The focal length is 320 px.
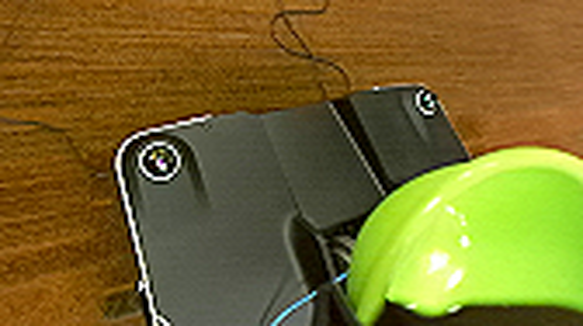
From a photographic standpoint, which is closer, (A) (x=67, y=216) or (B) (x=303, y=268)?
(B) (x=303, y=268)

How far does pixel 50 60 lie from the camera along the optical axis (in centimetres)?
69.5

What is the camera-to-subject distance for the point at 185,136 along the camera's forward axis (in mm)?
472

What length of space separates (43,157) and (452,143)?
0.842 m

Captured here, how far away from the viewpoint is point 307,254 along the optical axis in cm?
44.9

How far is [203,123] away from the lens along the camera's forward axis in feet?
1.609

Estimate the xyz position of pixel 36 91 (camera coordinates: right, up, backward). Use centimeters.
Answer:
(-54.6, 15.3, -67.2)

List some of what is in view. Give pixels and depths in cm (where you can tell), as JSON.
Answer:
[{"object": "lime-green bowl", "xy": [491, 230]}, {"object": "thin dark cable", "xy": [300, 43]}, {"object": "brown wood-grain floor", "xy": [126, 57], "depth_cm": 75.4}]

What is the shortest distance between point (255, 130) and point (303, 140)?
107 millimetres

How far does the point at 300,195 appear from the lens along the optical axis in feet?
1.721

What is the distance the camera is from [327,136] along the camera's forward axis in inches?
23.71

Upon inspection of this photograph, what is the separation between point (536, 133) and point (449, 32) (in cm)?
52.3

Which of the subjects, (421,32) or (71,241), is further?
(421,32)

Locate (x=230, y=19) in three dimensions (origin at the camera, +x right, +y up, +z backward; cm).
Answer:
(-16.7, 39.7, -86.5)

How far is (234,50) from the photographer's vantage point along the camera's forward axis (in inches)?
33.55

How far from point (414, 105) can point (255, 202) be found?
15.83 inches

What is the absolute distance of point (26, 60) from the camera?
2.234 ft
